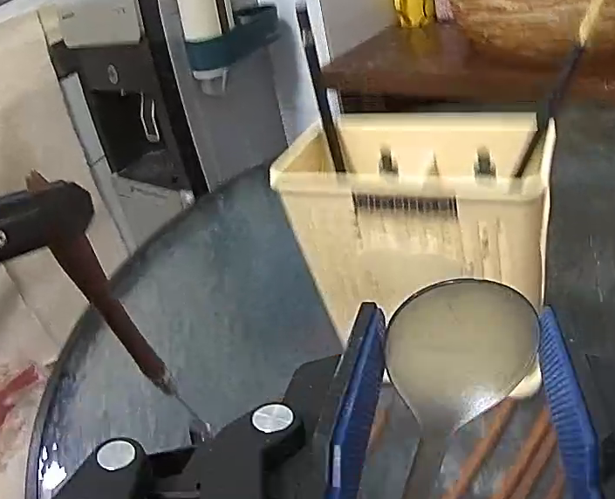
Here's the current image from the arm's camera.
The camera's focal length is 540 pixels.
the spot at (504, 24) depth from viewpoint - 0.71m
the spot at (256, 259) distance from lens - 0.51m
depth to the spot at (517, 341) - 0.12m
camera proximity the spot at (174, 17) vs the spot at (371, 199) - the spot at (371, 199)
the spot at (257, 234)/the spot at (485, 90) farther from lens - the spot at (485, 90)
